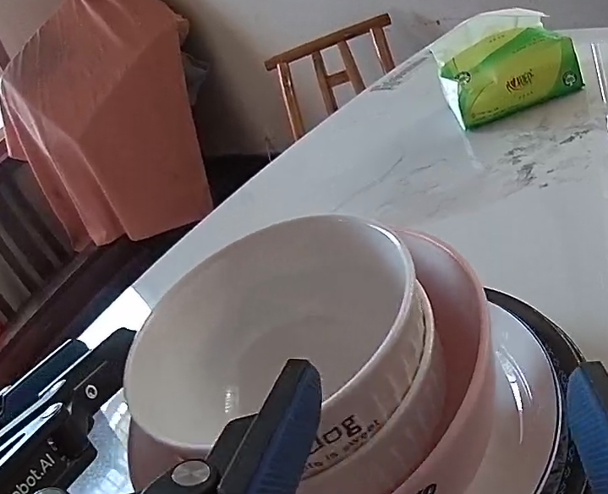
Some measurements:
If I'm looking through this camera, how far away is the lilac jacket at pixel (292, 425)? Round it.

Not in frame

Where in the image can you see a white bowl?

(268, 323)

